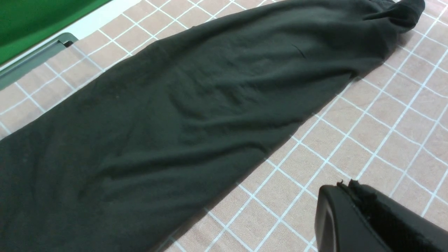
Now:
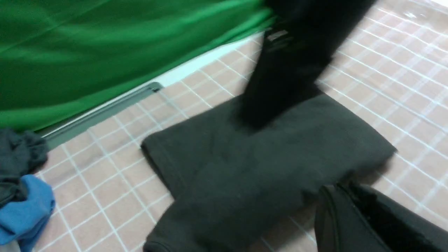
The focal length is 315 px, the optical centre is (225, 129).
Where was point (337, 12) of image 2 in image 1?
moved
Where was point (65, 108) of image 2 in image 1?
out of view
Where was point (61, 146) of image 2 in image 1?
out of view
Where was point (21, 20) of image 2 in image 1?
out of view
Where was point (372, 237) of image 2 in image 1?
on the gripper
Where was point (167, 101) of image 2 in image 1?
[83, 57]
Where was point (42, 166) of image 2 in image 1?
out of view
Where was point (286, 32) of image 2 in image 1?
moved
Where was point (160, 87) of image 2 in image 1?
[73, 40]
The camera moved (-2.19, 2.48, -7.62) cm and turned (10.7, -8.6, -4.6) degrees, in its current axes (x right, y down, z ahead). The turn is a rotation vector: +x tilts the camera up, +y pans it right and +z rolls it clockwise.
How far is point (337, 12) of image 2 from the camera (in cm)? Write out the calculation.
Match in image 1: it moved, so can't triangulate
Depth by eye ≈ 21.3 cm
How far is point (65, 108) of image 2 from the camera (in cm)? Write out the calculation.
Match in image 1: out of view, so can't triangulate
Depth by eye ≈ 55.7 cm
